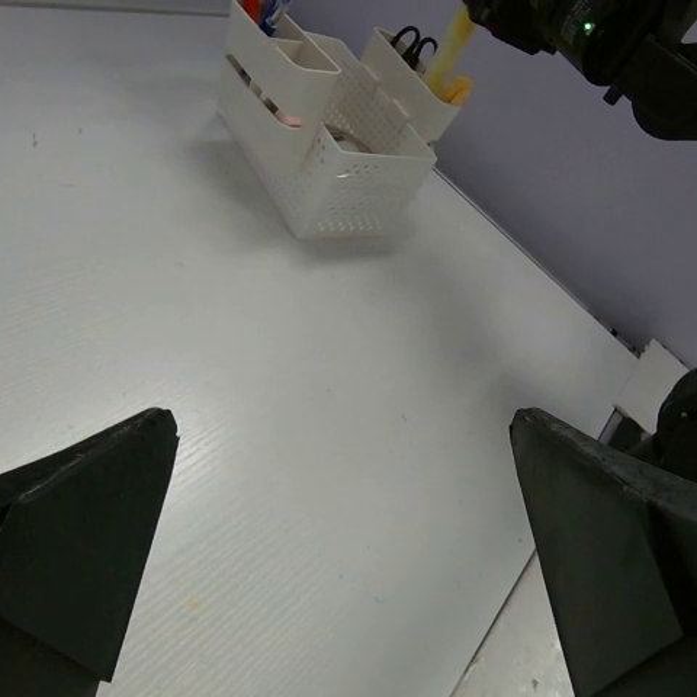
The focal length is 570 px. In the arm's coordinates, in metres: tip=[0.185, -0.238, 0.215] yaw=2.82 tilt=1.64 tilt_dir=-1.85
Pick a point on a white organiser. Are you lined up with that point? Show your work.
White organiser: at (333, 189)
Where the gripper would land if it went straight down: (177, 644)
Gap right in the image ~ 0.041 m
Gap up in the image ~ 0.364 m
Image right, in the arm's axes = (cos(yaw), sin(yaw)) = (cos(2.82), sin(2.82)) = (-0.949, 0.316)
Image up, in the arm's axes = (-sin(yaw), cos(yaw)) = (-0.316, -0.949)
Move = gap right * image right + gap up * image up = 0.041 * (-0.949, 0.316) + 0.364 * (-0.316, -0.949) = (-0.154, -0.332) m
Target = tip + move = (0.185, -0.238) + (-0.154, -0.332) = (0.031, -0.570) m
Distance to move = sqrt((-0.154)**2 + (-0.332)**2) = 0.366 m
Lined up (within 0.02 m)? 0.366 >= 0.02, so no
